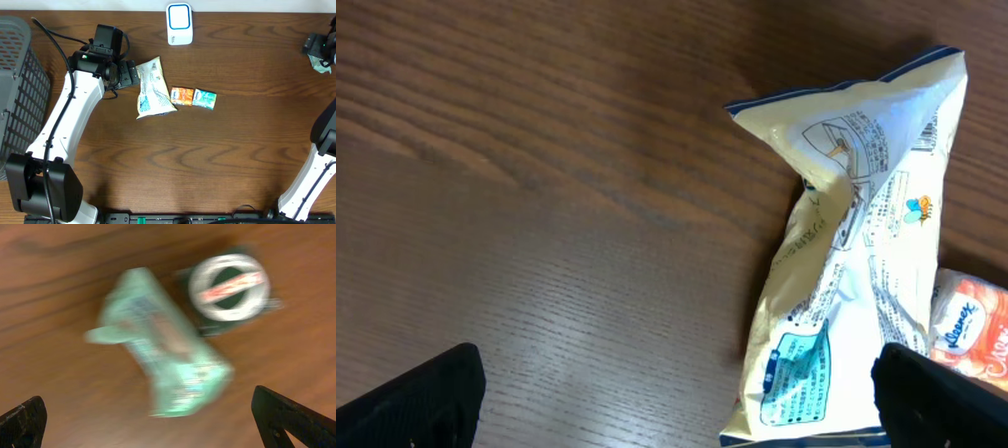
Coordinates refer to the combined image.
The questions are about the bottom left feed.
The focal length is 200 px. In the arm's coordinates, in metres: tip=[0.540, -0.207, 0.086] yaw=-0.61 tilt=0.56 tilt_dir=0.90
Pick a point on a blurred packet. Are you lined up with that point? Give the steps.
Blurred packet: pixel (160, 354)
Going straight down, the gripper lands at: (140, 386)
Offset right in the image ≈ 0.015 m
Offset up in the image ≈ 0.028 m
Image right, in the arm's axes = (cos(yaw), sin(yaw)) = (cos(-0.61), sin(-0.61)) = (0.820, -0.573)
Image up, in the arm's axes = (-sin(yaw), cos(yaw)) = (0.573, 0.820)
Move = offset right · image right + offset up · image up = 0.015 · (0.820, -0.573) + 0.028 · (0.573, 0.820) = (0.028, 0.014) m
Target = tip + move = (0.540, -0.207) + (0.028, 0.014) = (0.568, -0.193) m
Distance to move = √(0.028² + 0.014²) = 0.031 m
Lined up (within 0.02 m)? 0.031 ≥ 0.02, so no
